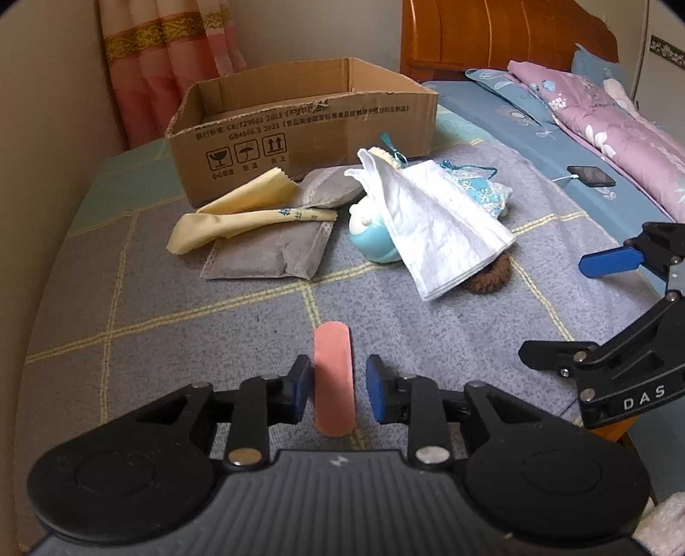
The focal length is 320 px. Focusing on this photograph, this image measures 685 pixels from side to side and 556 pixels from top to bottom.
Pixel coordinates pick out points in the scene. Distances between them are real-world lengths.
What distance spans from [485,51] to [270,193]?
49.35 inches

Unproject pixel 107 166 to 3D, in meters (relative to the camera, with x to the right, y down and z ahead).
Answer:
(-0.352, -0.184, 0.364)

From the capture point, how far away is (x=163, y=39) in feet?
1.45

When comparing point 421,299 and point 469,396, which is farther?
point 421,299

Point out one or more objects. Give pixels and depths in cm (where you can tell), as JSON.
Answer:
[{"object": "crumpled cream-yellow cloth", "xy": [240, 213], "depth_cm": 21.8}, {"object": "flat grey fabric pouch", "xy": [269, 252], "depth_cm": 20.5}, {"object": "round pale-blue plush toy", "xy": [370, 238], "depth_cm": 19.2}, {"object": "brown knitted hair ring", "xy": [492, 273]}, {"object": "dark phone", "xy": [592, 175], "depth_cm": 53.8}, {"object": "folded white cloth", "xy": [433, 223], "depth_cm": 18.4}]

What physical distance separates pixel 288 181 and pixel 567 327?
8.82 inches

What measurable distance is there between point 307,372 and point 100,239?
0.27 meters

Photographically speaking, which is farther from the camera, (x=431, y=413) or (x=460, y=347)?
(x=460, y=347)

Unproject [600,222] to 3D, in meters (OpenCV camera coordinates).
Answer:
(0.539, -0.135, 0.484)

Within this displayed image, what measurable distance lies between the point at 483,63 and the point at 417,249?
4.101 feet

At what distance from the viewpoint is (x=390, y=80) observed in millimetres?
330

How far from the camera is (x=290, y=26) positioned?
80.8 centimetres

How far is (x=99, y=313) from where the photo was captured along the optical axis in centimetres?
19.3

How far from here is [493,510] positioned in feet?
0.13

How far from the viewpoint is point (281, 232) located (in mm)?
214

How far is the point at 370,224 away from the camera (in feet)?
0.62

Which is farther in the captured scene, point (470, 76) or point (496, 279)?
point (470, 76)

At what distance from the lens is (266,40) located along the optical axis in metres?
0.82
